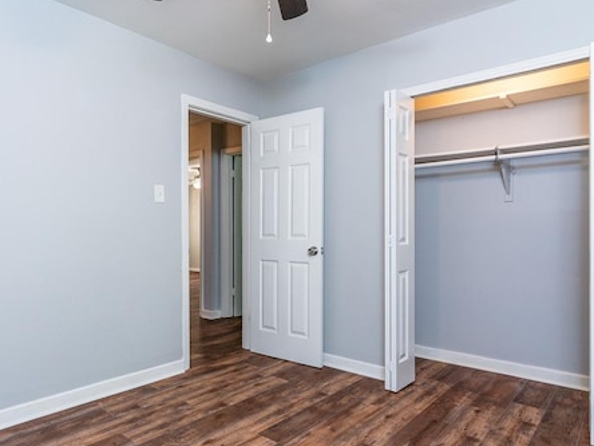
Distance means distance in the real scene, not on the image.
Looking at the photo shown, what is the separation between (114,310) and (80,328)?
246 millimetres

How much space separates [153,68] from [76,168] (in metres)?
0.95

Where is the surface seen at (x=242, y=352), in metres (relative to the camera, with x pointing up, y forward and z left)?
(-1.14, 3.73, 0.48)

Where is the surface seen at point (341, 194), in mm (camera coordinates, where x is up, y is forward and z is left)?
(217, 3459, -339)

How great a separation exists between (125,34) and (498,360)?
11.7 feet

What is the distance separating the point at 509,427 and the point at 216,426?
1588 mm

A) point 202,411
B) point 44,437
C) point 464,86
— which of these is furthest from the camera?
point 464,86

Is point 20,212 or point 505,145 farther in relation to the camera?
point 505,145

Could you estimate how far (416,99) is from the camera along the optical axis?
3495mm

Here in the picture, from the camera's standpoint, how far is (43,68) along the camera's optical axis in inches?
95.0

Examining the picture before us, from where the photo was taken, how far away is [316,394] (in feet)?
9.32

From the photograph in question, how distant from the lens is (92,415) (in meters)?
2.37

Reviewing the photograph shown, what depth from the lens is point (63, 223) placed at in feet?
8.16

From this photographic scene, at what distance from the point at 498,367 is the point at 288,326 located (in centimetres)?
160

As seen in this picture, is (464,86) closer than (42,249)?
No

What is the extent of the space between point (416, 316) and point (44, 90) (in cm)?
323

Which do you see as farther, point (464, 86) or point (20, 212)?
point (464, 86)

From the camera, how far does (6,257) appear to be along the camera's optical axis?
2222 mm

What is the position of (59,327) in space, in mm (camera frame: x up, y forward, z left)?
(-625, 2450, 1424)

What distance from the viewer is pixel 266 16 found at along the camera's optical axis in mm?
2749

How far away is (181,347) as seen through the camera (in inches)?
125

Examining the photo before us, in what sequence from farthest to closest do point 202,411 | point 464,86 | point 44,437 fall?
point 464,86
point 202,411
point 44,437

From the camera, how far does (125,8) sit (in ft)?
8.46
